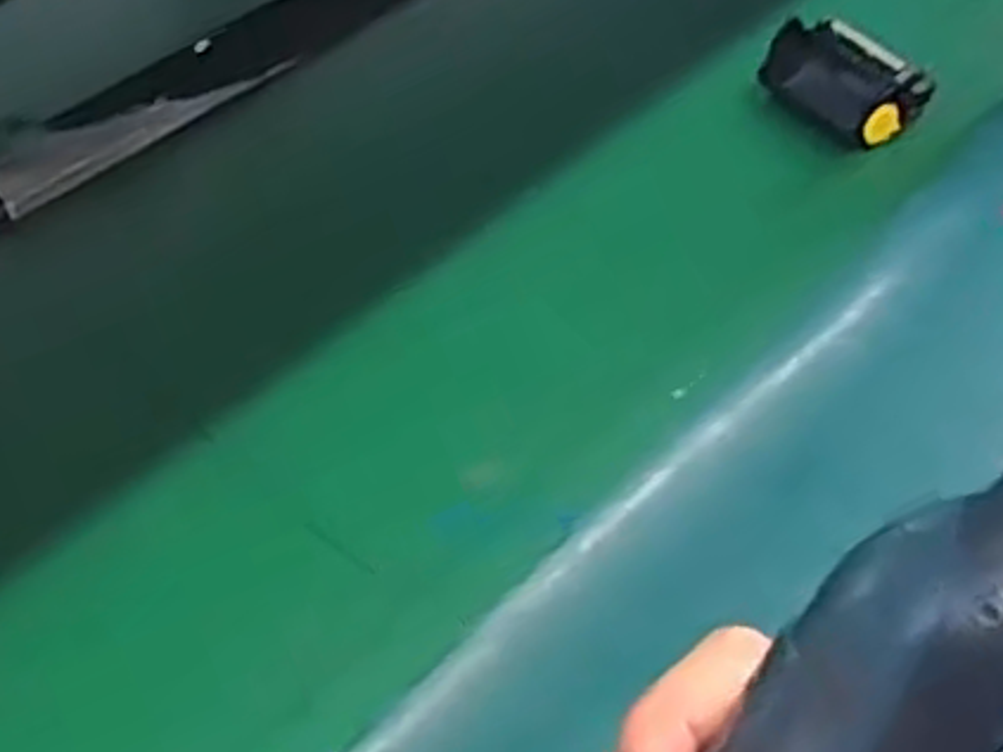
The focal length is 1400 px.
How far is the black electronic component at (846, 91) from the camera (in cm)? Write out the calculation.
Opposite edges: (772, 38), (910, 122)
Actual size ≈ 8.1 cm
Size in pixels = √((910 - 772)² + (122 - 38)²) = 162 px
Distance from the camera = focal length × actual size / size in pixels = 1400 × 8.1 / 162 = 70.0 cm
